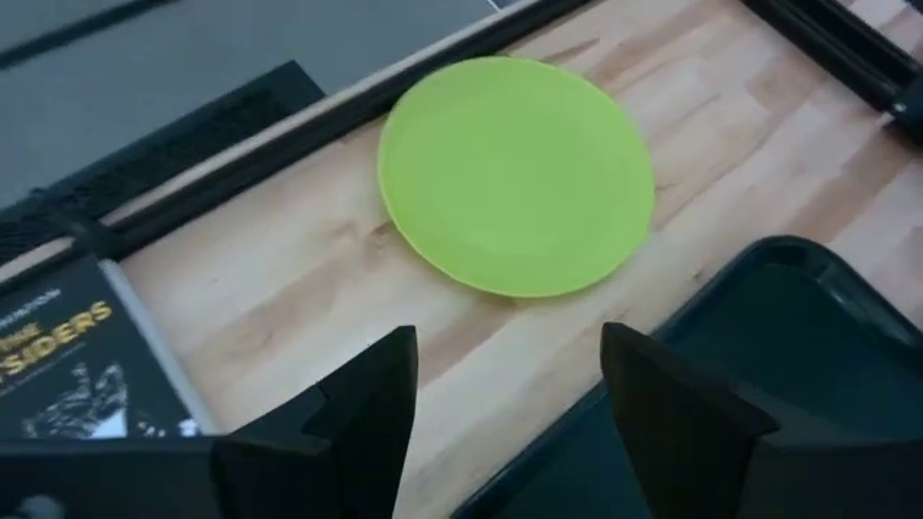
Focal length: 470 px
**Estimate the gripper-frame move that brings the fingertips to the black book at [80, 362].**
0.281 meters to the left, 0.119 meters down, 0.183 meters forward.

